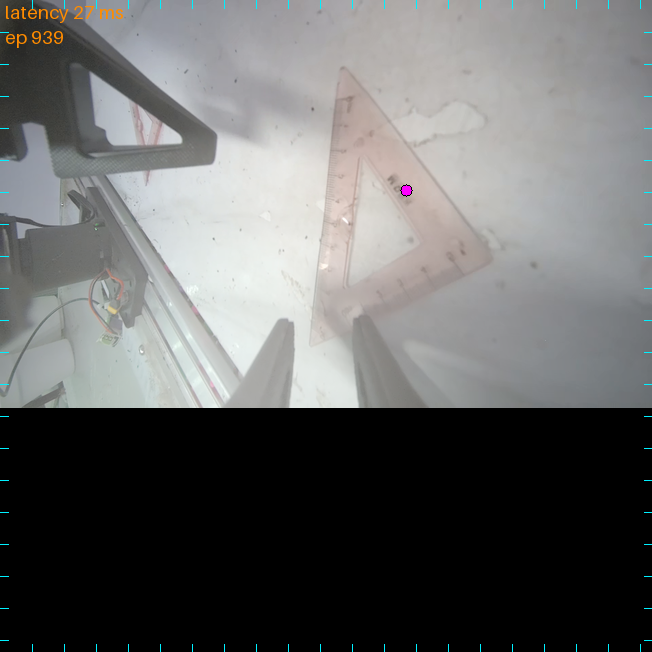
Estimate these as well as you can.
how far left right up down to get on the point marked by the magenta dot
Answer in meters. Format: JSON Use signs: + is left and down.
{"left_m": -0.031, "down_m": -0.052}
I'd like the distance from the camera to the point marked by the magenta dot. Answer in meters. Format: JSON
{"result_m": 0.086}
